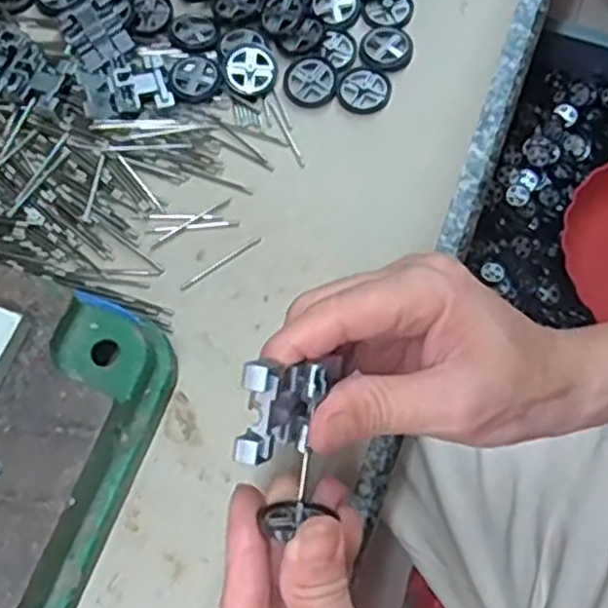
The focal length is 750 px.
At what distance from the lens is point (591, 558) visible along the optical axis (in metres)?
0.454

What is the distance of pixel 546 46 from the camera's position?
2.929ft

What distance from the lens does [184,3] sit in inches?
16.15

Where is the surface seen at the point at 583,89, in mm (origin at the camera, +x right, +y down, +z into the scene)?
(322, -248, 882)

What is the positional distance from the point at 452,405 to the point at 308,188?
156mm

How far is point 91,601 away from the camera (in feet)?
0.971

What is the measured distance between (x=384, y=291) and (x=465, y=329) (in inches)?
1.19

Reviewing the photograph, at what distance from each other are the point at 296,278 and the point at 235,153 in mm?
75

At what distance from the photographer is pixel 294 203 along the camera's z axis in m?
0.366

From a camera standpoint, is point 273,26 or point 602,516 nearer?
point 273,26

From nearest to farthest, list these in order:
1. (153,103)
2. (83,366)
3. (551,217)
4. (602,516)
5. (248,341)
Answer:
(83,366) < (248,341) < (153,103) < (602,516) < (551,217)

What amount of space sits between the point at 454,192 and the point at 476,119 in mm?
46

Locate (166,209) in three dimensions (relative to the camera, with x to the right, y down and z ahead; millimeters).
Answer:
(-67, -45, 365)

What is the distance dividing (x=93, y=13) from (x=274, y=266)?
0.168 metres

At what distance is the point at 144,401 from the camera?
314 mm

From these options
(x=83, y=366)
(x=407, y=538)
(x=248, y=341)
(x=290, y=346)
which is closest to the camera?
(x=290, y=346)

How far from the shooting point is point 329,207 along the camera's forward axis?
36.5 cm

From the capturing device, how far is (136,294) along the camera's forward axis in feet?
1.139

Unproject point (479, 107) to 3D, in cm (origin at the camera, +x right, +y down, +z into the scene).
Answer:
(9.0, -10.0, 38.9)

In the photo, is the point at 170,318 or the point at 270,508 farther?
the point at 170,318

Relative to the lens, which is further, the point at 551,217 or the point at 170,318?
the point at 551,217

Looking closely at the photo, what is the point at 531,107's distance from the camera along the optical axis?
2.863 ft

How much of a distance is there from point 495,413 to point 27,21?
1.062 ft
